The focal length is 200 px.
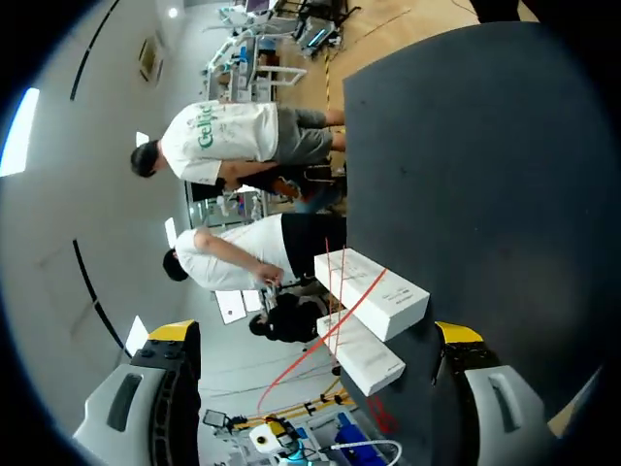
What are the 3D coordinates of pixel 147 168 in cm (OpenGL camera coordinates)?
(-91.7, 37.7, -78.7)

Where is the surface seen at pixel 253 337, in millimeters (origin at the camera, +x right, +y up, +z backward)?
(-1065, -1709, -3094)

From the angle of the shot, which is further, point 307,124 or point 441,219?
point 307,124

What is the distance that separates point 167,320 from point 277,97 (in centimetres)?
473.9

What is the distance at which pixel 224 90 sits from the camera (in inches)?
124.58

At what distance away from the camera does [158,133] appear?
9.289 ft

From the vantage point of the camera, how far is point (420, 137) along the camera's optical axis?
0.942 ft

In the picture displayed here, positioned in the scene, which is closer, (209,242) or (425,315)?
(425,315)

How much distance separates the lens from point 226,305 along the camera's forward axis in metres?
2.395

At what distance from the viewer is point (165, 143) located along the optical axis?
2.484 ft

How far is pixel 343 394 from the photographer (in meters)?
1.594

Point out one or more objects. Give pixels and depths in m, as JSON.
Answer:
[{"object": "white box", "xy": [374, 292], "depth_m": 0.352}, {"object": "black table", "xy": [466, 146], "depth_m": 0.215}]

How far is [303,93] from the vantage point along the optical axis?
7.593 ft

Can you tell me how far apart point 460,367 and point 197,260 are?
1053 mm

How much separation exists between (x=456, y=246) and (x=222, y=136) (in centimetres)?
100.7

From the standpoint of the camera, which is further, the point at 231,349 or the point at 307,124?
the point at 231,349

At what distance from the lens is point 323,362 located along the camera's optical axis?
8.467 feet

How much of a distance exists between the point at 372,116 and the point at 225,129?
0.760 metres
